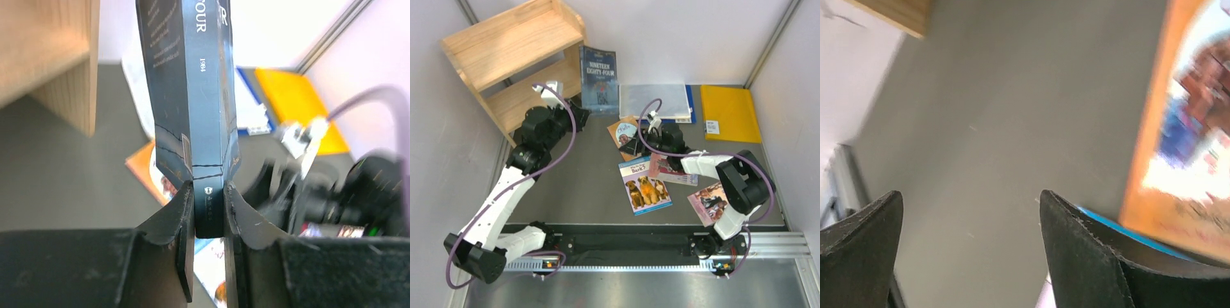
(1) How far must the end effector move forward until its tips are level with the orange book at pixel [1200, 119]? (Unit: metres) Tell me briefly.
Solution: Something like 0.057 m.
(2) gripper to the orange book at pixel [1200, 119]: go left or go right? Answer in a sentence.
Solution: I'm going with right.
